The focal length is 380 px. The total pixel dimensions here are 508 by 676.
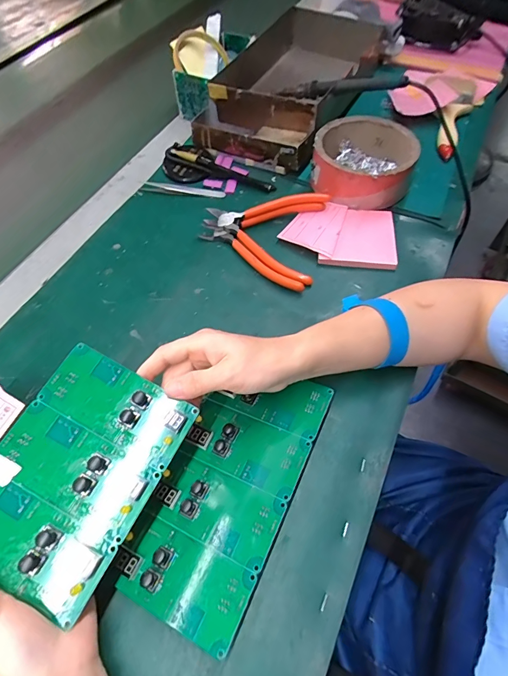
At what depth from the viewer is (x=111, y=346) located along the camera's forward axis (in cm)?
37.4

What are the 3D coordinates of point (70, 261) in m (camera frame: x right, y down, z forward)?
(-0.209, -0.087, 0.430)

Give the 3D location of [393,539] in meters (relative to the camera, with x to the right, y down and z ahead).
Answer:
(0.146, 0.212, 0.395)

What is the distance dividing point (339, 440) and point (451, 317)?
0.458 ft

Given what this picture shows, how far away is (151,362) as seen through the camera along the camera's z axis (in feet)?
0.93

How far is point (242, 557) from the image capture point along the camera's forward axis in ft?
0.86

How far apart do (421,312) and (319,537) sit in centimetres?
19.7

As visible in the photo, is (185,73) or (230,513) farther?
(185,73)

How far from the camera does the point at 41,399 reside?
0.27m

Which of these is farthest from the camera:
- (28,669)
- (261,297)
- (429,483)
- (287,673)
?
(429,483)

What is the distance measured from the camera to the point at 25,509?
0.797 ft

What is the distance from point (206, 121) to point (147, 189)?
0.441ft

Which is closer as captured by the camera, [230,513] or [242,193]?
[230,513]

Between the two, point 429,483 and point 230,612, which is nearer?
point 230,612

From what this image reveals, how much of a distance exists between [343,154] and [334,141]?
20 millimetres

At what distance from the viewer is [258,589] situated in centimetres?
26.8

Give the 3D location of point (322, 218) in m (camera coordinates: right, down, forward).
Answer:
(0.081, -0.141, 0.447)

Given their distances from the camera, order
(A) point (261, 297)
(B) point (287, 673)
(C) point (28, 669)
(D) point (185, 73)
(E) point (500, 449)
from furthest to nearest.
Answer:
(E) point (500, 449) → (D) point (185, 73) → (A) point (261, 297) → (B) point (287, 673) → (C) point (28, 669)

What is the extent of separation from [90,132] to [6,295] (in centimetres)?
29.3

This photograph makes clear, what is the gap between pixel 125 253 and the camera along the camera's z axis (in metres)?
0.44

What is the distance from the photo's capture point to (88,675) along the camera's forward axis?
0.712 feet

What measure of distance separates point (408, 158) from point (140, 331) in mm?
369

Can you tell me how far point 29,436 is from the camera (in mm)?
259
